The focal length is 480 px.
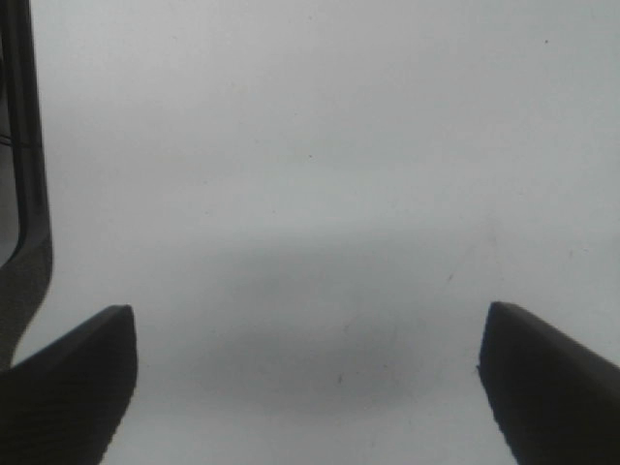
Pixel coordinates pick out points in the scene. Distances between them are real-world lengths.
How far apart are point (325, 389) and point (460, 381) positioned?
7.8 centimetres

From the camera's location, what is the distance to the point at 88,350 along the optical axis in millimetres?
94

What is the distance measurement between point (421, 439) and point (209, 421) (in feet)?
0.391

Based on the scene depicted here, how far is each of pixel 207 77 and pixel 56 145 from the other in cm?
7.6

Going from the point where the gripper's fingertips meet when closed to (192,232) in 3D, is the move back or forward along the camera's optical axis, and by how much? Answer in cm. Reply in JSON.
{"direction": "forward", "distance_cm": 11.7}

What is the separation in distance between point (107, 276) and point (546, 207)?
0.234m

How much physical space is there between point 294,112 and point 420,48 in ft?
0.236

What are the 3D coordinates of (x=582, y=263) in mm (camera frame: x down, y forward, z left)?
(28, 279, -156)

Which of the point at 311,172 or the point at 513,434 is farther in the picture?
the point at 311,172

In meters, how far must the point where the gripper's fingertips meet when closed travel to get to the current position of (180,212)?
0.135

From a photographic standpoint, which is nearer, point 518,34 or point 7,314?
point 7,314

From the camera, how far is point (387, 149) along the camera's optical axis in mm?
249

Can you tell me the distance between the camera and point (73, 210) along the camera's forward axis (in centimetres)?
22.8

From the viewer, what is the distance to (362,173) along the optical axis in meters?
0.249

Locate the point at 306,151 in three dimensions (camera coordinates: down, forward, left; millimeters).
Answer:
(-31, 242, 2)

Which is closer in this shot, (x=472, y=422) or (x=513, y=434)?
(x=513, y=434)

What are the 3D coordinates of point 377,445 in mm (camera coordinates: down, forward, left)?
(129, 271, -37)

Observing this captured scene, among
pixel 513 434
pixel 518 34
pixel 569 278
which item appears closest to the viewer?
pixel 513 434

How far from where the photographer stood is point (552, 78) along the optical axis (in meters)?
0.260

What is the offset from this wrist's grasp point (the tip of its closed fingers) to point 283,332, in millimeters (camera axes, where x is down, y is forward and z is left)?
(31, 132, 14)

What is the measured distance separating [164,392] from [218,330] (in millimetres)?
41

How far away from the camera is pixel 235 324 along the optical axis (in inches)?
9.75

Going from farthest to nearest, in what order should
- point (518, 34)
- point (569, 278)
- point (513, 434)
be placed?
1. point (569, 278)
2. point (518, 34)
3. point (513, 434)

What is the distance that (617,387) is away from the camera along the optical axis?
3.17 inches

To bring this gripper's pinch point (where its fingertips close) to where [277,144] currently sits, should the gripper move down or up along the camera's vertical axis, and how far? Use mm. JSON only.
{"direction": "up", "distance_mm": 66}

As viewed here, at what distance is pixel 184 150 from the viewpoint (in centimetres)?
23.2

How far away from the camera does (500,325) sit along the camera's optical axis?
0.111 m
